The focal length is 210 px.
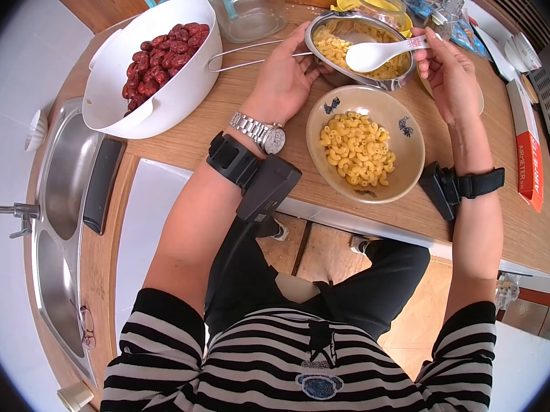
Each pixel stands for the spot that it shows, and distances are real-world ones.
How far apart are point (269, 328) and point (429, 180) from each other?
255 mm

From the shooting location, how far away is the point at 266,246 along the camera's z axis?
0.99 m

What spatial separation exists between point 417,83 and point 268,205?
0.29m

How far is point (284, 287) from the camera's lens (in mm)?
531

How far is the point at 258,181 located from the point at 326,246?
2.728 feet

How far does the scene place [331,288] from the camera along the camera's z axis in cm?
48.6

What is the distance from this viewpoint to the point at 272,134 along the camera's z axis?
0.20 metres

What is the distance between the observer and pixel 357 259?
0.94 meters

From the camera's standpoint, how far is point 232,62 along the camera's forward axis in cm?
26.9

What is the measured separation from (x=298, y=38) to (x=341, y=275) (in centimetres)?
96.3

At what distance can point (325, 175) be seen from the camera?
18.7 centimetres

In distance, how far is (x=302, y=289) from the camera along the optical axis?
540 millimetres

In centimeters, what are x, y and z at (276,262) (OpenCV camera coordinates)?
(0.9, 26.7, 98.0)

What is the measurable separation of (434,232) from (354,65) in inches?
9.66

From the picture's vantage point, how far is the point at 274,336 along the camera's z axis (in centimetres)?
21.3

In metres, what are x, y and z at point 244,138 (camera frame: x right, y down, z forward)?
(-0.030, -0.066, 0.199)

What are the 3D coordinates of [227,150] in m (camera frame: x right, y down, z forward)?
(-0.046, -0.054, 0.196)

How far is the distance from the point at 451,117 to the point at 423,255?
1.453ft
